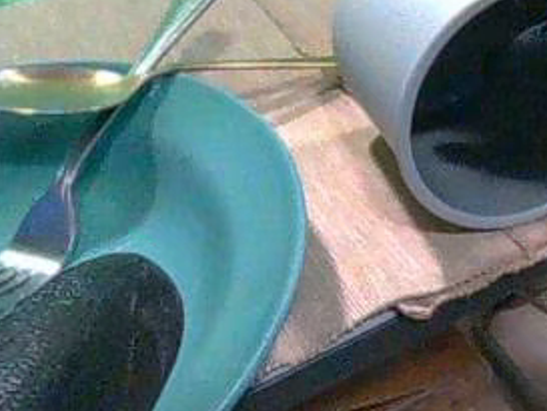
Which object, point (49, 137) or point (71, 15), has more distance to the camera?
From the camera's viewpoint, the farther of point (49, 137) and point (71, 15) is point (71, 15).

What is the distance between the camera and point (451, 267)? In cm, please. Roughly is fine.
Looking through the camera, point (451, 267) is about 25 centimetres away.

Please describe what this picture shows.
A teal plate with a fork and a spoon resting on it sits beside a pale cup lying on its side on a cloth-covered surface, with a dark, rounded gripper tip in the lower left corner.

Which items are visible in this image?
A teal plate, a fork, a spoon, a pale cup with a dark interior, a cloth and a dark gripper tip are visible.

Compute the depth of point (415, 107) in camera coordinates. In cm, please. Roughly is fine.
The distance from the camera to point (415, 107) is 28 centimetres.

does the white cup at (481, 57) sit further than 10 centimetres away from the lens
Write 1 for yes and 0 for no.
1

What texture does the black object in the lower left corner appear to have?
A rough, pebbled texture.

